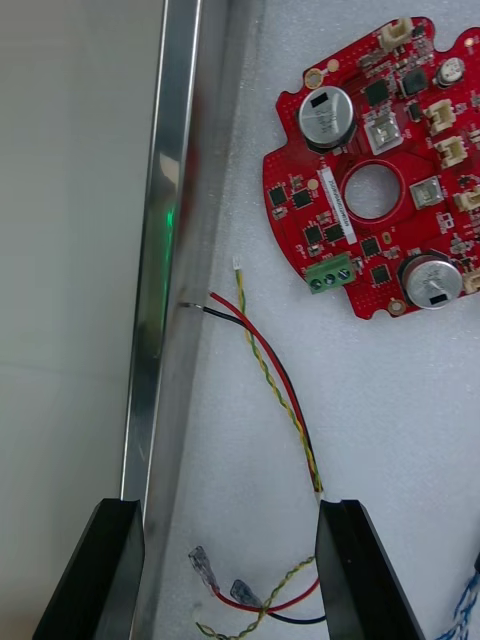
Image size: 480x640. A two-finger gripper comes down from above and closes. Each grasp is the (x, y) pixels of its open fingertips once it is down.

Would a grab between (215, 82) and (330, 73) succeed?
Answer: No

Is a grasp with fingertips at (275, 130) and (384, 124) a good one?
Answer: Yes

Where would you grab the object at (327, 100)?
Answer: [[276, 153], [385, 85]]

